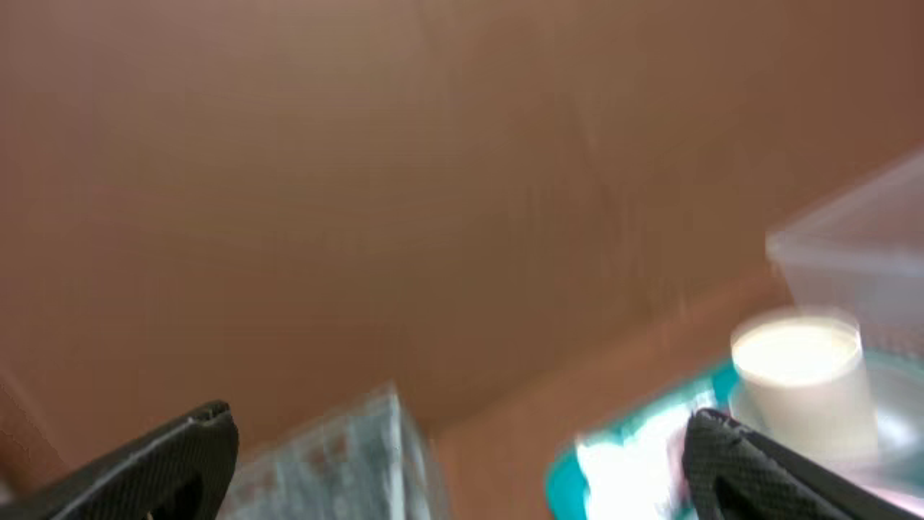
**Question:** How far is it from the fingertips to the small white cup? No need to be exact.
**Answer:** I estimate 335 mm.

